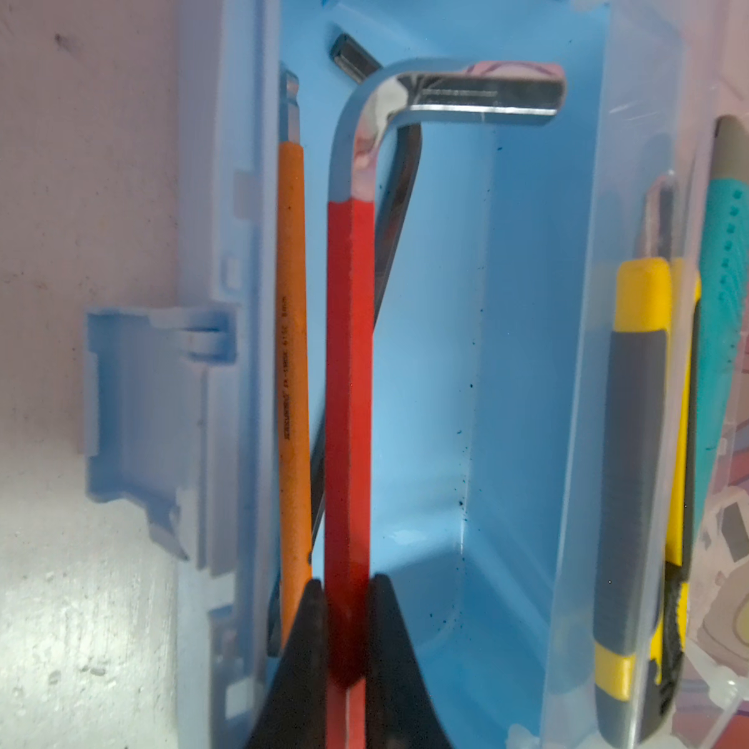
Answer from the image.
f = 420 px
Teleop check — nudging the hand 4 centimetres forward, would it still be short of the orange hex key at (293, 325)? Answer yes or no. yes
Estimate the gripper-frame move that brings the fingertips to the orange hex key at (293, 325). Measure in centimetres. 1.2 centimetres left / 3.8 centimetres up / 6.6 centimetres forward
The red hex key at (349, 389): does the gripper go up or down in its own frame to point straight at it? up
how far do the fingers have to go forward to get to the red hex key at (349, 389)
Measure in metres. about 0.014 metres
